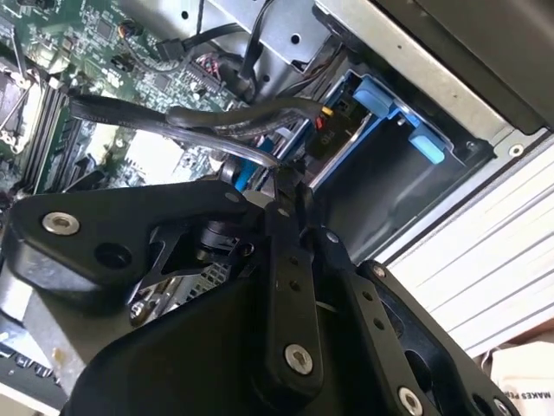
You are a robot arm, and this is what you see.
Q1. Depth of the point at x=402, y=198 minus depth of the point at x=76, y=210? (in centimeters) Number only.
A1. 11.9

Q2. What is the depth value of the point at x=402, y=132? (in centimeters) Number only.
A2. 24.1

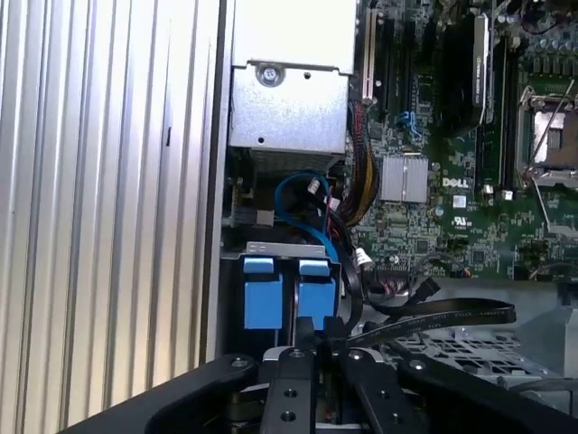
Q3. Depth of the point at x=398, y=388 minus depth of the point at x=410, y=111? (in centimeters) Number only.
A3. -23.6

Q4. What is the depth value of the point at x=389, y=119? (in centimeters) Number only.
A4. 34.0

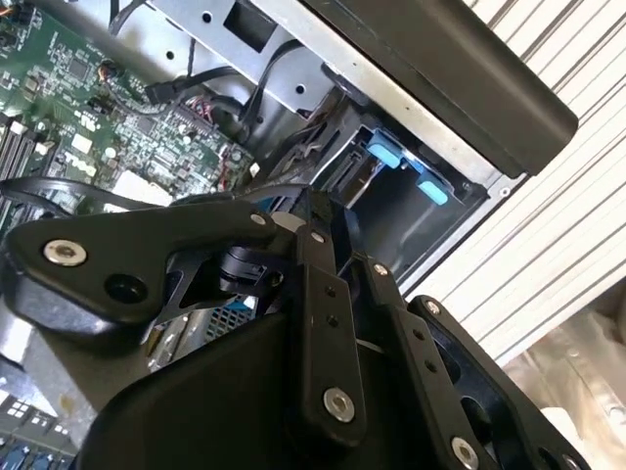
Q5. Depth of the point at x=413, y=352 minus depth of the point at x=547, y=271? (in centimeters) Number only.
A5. -31.7

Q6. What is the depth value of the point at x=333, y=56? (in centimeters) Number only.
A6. 14.8

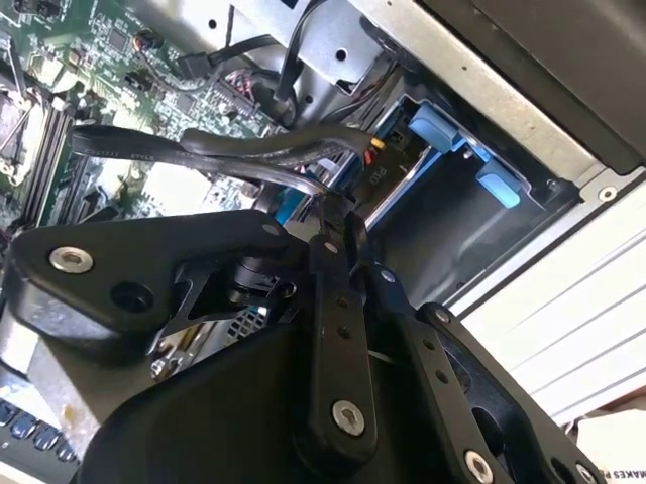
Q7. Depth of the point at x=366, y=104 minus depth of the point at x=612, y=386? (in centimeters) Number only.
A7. -18.5

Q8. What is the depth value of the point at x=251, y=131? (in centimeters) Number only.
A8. 29.0

